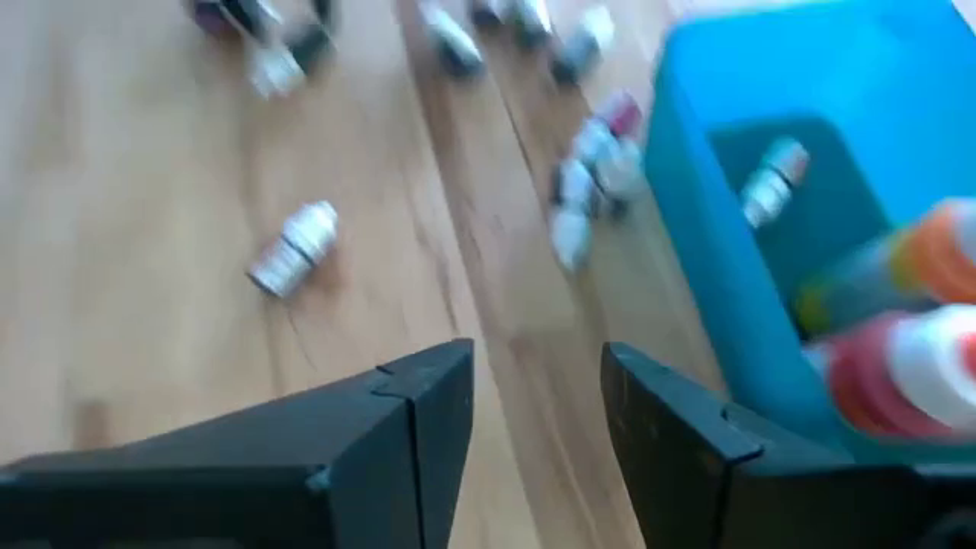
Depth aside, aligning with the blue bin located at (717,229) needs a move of 7.3 cm right and 0.5 cm up.
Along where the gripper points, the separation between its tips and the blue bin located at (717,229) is 8.7 cm.
